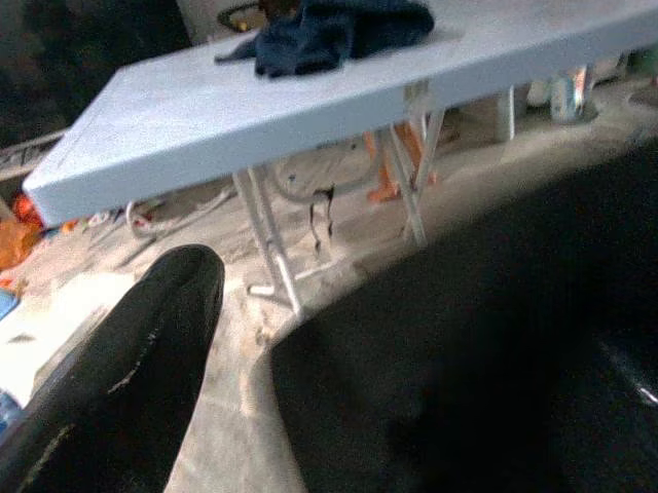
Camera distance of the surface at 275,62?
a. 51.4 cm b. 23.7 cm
a
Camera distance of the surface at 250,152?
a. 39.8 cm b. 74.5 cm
a
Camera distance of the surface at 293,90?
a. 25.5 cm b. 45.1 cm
b
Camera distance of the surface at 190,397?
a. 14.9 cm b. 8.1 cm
b
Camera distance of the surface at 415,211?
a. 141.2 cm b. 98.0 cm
b
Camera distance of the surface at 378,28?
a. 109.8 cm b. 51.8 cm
b
